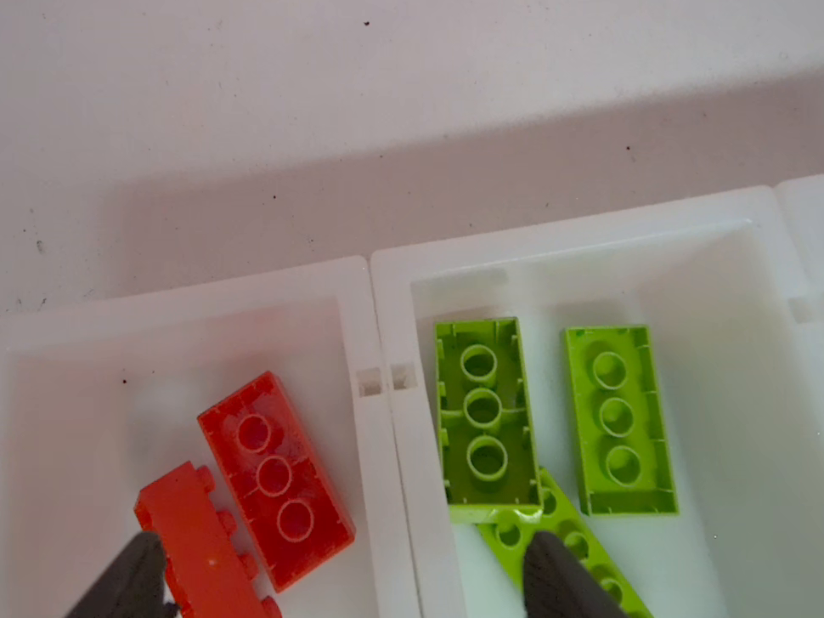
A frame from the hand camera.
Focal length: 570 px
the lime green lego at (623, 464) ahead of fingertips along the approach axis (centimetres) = 9.3
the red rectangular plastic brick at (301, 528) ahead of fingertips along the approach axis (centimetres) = 7.8
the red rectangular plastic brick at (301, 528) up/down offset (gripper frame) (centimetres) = down 8.8
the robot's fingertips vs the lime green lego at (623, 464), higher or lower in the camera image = lower
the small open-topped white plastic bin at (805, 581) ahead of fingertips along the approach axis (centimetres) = 4.3
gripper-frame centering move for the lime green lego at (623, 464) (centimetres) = right 10.6 / down 7.6
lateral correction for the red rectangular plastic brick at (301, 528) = left
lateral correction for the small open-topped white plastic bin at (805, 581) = right
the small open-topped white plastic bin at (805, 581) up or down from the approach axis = down
